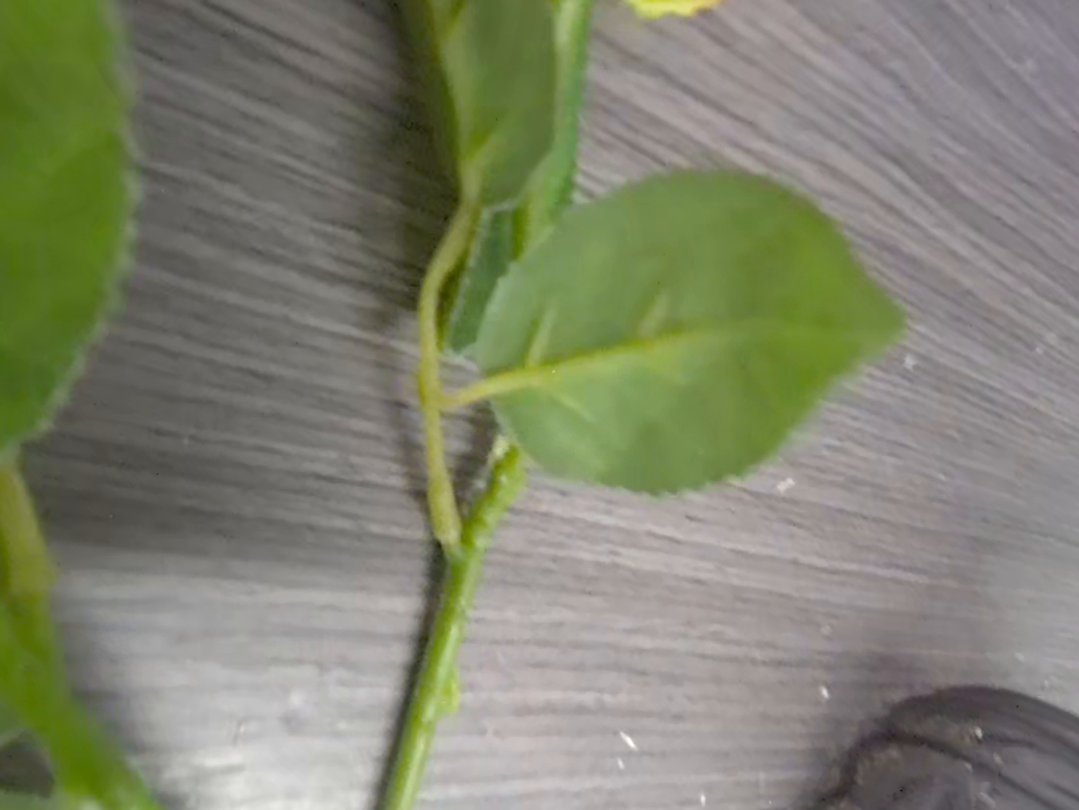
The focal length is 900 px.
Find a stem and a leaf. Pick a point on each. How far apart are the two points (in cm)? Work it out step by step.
Stem: pixel (433, 681), depth ≈ 13.8 cm
Leaf: pixel (692, 307), depth ≈ 9.6 cm
Gap in the image plane ≈ 5.1 cm
Depth gap = 13.8 - 9.6 = 4.2 cm
Total distance = sqrt(gap in the image plane^2 + depth gap^2) = sqrt(5.1^2 + 4.2^2) = 6.6 cm
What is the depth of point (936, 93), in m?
0.175
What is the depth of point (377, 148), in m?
0.116
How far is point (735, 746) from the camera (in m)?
0.192
